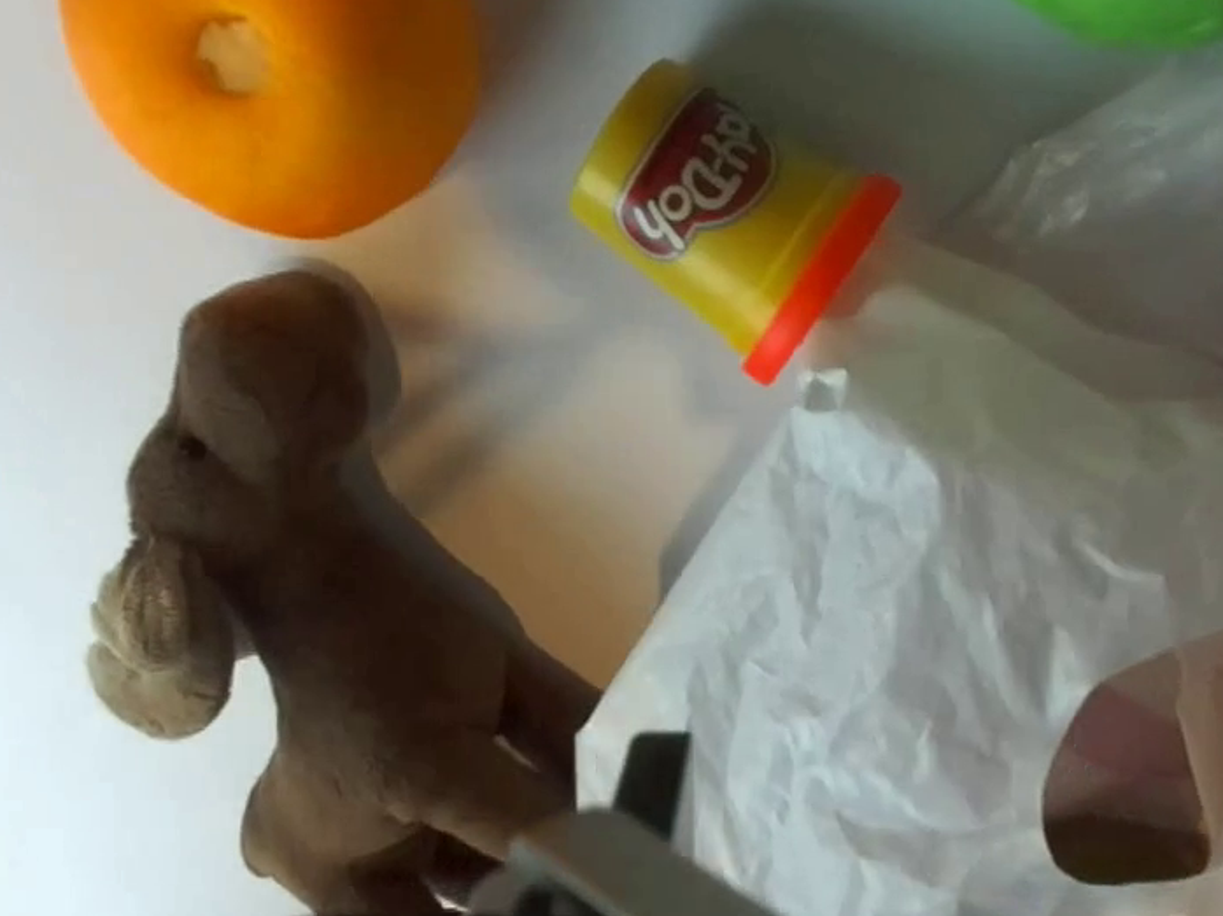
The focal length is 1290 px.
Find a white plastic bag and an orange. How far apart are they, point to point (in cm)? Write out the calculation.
White plastic bag: pixel (992, 535), depth ≈ 21.8 cm
Orange: pixel (275, 70), depth ≈ 23.3 cm
Offset in the image plane ≈ 15.3 cm
Depth offset = 23.3 - 21.8 = 1.5 cm
Straight-line distance = sqrt(offset in the image plane^2 + depth offset^2) = sqrt(15.3^2 + 1.5^2) = 15.4 cm
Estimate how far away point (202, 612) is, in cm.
29.1
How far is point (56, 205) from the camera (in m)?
0.31
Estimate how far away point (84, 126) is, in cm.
29.6
